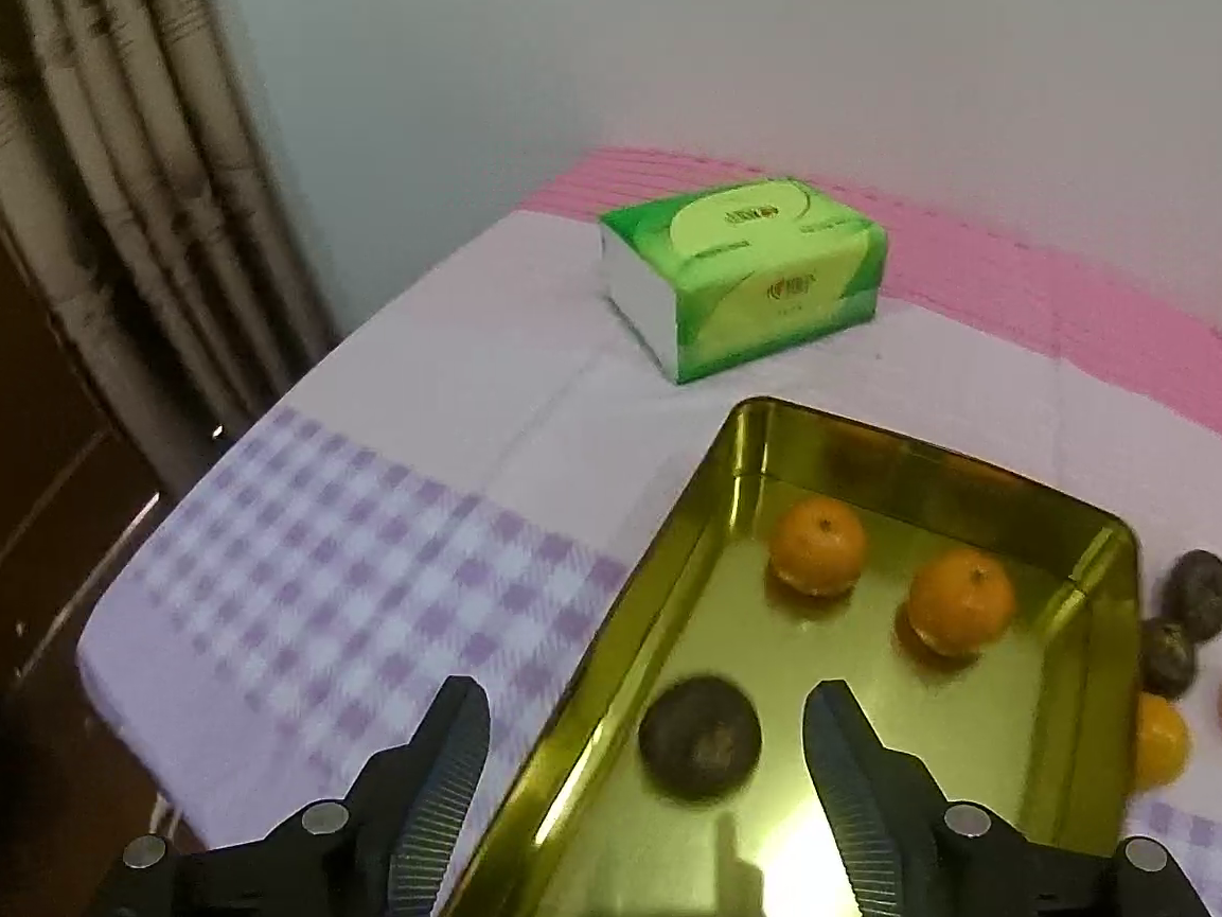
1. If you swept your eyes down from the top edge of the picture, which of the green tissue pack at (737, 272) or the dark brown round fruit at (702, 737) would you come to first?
the green tissue pack
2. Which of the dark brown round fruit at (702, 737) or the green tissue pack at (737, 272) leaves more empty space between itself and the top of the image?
the dark brown round fruit
